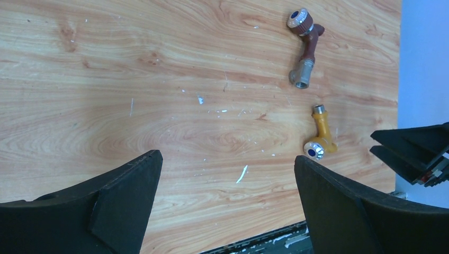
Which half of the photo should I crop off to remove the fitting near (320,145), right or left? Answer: Right
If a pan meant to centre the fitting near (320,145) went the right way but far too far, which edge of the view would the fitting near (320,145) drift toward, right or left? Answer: Left
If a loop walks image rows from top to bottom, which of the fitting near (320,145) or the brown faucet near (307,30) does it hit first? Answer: The brown faucet
